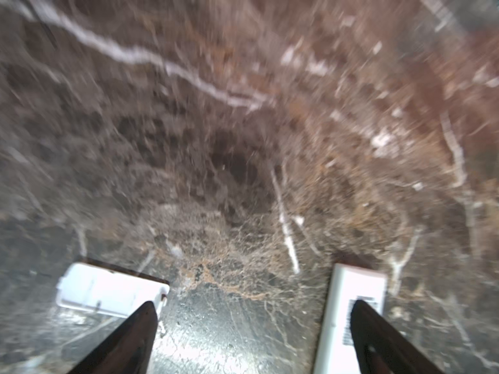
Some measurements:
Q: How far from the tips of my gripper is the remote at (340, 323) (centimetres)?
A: Roughly 12.3 cm.
